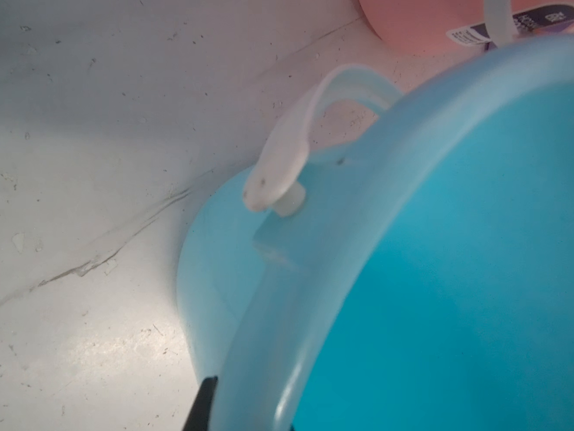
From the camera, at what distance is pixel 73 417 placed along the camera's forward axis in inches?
7.40

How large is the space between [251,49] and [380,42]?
0.143 meters

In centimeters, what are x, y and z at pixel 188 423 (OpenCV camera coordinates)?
(-2.4, 4.8, 6.7)

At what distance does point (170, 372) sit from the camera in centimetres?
22.6

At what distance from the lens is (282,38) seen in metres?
0.249

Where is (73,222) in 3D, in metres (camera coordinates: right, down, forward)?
(-0.143, 0.004, 0.176)

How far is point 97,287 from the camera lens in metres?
0.188

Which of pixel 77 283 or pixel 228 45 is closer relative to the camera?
pixel 77 283

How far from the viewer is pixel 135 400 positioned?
0.695 ft

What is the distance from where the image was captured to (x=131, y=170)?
0.194m

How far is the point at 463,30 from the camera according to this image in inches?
9.81

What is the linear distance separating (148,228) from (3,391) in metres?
0.138

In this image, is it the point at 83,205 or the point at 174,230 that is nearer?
the point at 83,205

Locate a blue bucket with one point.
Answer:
(463,311)

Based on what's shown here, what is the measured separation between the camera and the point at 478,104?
0.228 ft

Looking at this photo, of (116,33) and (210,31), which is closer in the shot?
(116,33)

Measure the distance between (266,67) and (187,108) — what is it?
0.075m

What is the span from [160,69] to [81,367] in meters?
0.208
